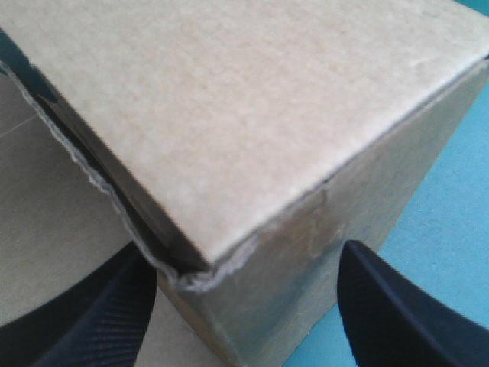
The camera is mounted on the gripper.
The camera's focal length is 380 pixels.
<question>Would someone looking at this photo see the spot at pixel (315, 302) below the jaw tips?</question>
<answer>Yes.</answer>
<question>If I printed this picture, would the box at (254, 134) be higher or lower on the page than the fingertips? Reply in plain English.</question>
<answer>In the picture, the box at (254, 134) appears higher than the fingertips.</answer>
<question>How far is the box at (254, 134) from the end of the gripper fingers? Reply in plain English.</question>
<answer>Measured at the fingertips, my distance to the box at (254, 134) is 56 mm.</answer>
